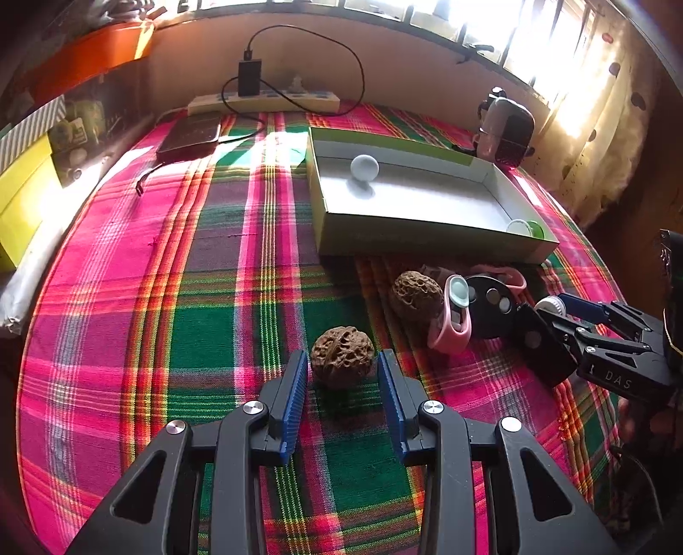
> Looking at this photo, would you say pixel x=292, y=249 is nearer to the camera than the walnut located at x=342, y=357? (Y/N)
N
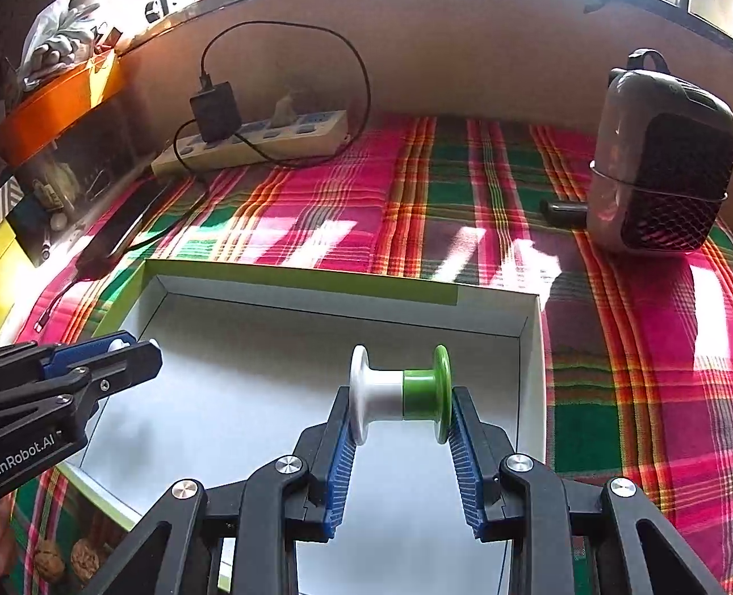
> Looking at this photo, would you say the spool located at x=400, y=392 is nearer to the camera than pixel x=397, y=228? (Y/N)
Y
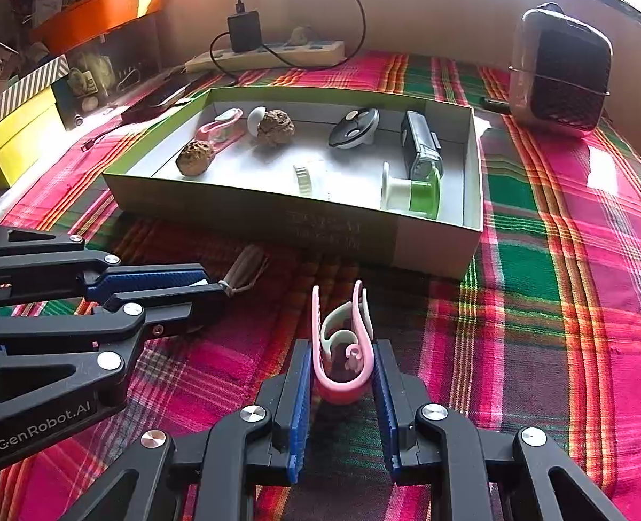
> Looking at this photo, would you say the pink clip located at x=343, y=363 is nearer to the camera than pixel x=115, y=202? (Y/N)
Y
